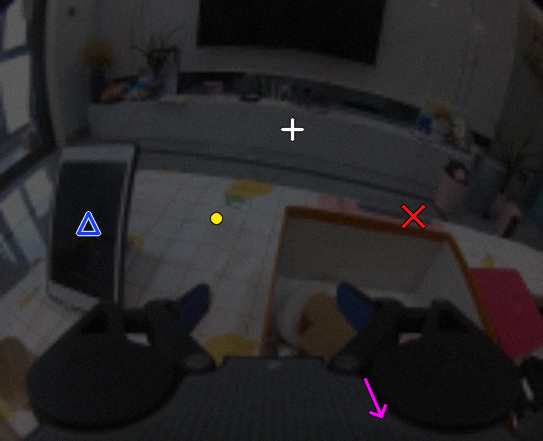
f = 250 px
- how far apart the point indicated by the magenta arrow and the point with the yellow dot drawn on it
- 15.1 in
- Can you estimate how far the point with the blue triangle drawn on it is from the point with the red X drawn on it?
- 21.8 in
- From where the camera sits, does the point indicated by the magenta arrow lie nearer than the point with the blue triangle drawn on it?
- yes
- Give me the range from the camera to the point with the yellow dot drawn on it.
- 15.8 in
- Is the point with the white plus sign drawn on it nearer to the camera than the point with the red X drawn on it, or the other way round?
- the point with the red X drawn on it
